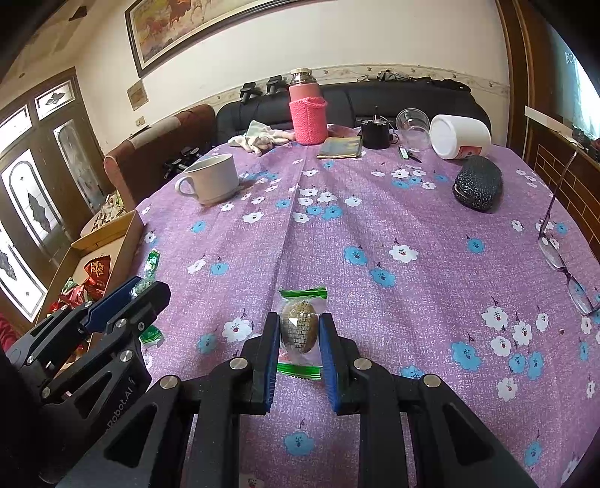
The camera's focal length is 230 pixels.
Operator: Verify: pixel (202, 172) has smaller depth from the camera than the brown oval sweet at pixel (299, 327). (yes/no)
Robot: No.
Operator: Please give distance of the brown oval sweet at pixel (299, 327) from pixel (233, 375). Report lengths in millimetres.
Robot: 48 millimeters.
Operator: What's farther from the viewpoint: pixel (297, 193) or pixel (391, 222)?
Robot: Pixel (297, 193).
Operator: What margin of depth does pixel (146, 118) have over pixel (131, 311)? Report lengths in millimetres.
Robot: 1617 millimeters.
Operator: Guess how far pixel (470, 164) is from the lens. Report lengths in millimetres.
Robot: 242 millimeters.
